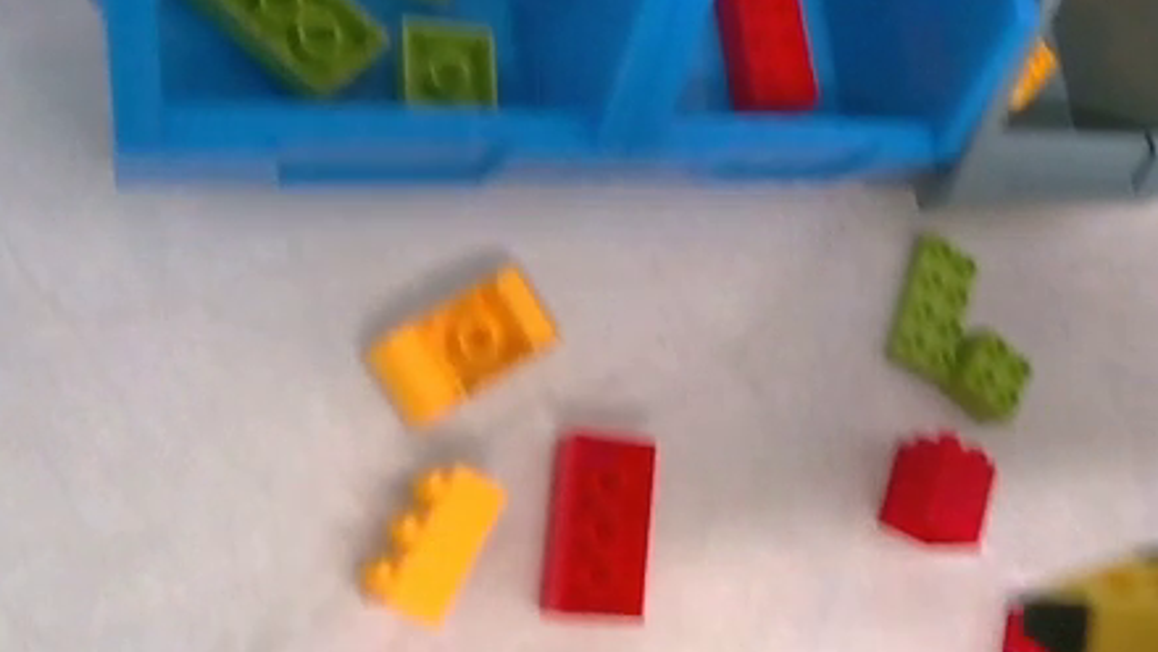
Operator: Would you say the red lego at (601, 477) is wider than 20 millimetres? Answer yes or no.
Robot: Yes.
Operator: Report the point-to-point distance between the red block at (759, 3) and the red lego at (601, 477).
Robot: 209 millimetres.
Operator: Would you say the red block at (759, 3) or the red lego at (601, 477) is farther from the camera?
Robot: The red block.
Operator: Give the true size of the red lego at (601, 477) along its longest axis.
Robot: 61 millimetres.
